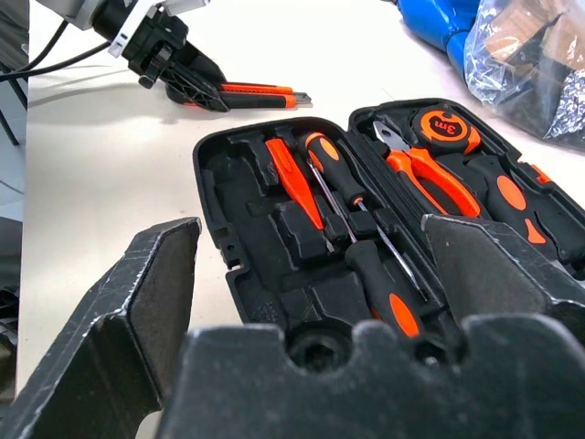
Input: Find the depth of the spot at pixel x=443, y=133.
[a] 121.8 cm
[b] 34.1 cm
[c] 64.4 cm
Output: b
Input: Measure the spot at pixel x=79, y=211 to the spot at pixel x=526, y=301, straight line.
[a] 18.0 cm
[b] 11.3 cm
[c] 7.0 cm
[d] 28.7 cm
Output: d
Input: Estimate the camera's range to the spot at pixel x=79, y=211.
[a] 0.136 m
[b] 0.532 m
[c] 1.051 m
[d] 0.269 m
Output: d
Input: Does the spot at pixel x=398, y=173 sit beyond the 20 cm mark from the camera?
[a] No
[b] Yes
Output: b
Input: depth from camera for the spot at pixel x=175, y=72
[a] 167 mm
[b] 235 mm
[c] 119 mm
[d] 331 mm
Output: d
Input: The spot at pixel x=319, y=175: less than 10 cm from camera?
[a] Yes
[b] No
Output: b
